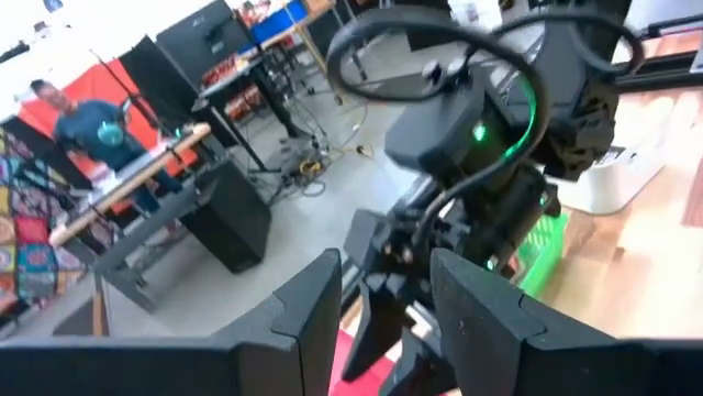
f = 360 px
How far into the scene is the surface at (398,215), counting from the camera?
0.8 ft
Distance between the surface at (178,39) and the surface at (398,215) please
10.5 ft
what's the real distance the surface at (218,48) to the surface at (180,103)
1.8 ft
I want to know how far the surface at (103,17) is from the surface at (3,215).
6.5 ft
Depth reading at the surface at (3,215)?
10.1 ft
Along the viewing direction, how far away is the surface at (103,17)?
10.7 ft
Find the depth of the surface at (180,103).
9.4 ft
Camera-to-surface at (54,128) range?
8.7 ft
